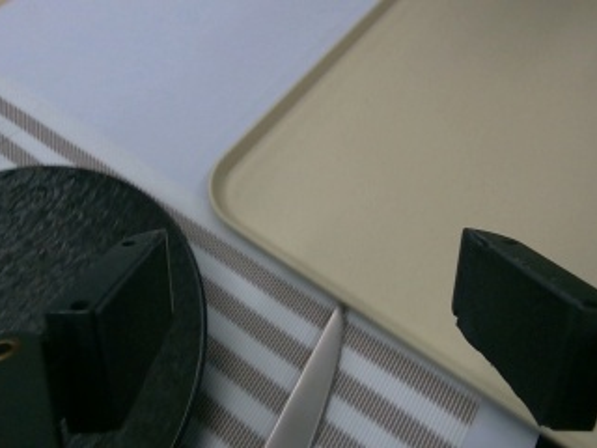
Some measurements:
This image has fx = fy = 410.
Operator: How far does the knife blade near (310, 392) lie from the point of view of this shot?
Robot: 7.6 inches
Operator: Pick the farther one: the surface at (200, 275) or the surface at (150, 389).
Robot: the surface at (200, 275)
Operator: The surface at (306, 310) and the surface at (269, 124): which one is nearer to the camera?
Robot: the surface at (306, 310)
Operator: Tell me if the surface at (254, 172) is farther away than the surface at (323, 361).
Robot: yes
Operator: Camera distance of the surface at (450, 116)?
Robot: 11.1 inches
